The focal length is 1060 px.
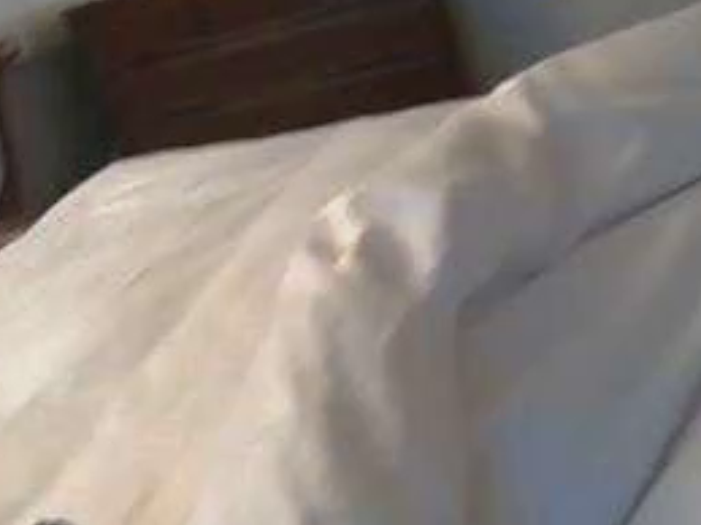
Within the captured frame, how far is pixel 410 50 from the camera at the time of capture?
3.193 meters

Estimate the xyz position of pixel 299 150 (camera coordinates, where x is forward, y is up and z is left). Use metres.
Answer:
(1.671, 0.172, 0.077)

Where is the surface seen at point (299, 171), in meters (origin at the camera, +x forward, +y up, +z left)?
(1.527, 0.126, 0.071)

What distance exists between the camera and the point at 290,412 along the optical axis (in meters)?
0.357

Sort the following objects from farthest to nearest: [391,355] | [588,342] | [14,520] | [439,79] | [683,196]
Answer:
[439,79] → [14,520] → [683,196] → [588,342] → [391,355]

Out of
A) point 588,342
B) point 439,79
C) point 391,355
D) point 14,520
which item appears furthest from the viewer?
point 439,79

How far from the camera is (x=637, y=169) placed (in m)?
0.597

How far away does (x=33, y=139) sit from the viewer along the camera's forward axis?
3.377 m

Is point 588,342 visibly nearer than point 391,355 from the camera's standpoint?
No

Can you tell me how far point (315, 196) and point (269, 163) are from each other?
0.929ft

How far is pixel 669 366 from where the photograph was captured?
0.490 meters

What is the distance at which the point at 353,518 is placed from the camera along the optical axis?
30.7cm

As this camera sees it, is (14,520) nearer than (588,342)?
No

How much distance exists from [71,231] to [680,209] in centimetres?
118.4

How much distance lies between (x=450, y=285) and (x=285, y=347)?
0.273ft

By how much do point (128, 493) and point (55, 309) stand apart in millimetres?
485

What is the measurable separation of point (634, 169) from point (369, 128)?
1127mm

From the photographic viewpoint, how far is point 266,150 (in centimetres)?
172.6

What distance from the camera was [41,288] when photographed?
52.69 inches

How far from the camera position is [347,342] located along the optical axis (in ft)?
1.282

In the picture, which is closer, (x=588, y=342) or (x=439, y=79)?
(x=588, y=342)

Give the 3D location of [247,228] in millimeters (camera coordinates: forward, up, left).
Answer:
(1322, 39, 124)

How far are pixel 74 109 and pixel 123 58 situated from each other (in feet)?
1.068
